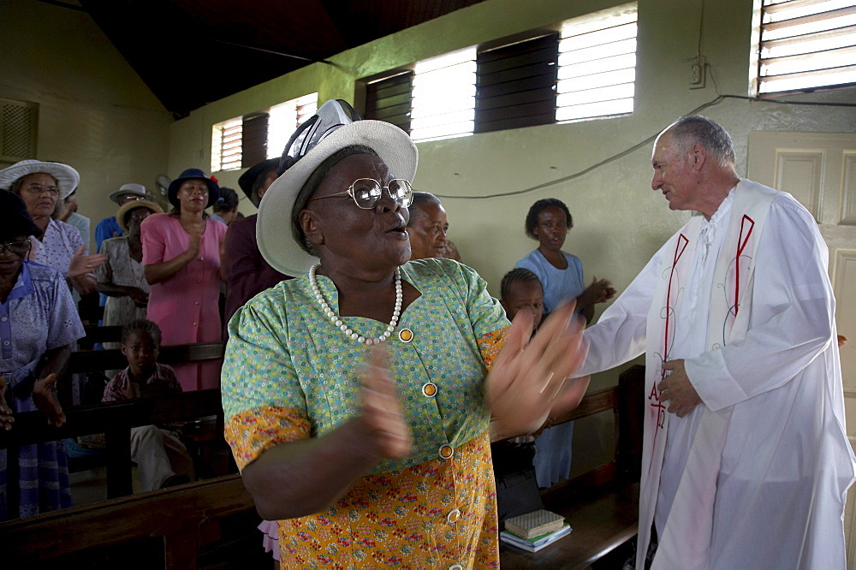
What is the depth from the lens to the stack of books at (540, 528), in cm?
253.7
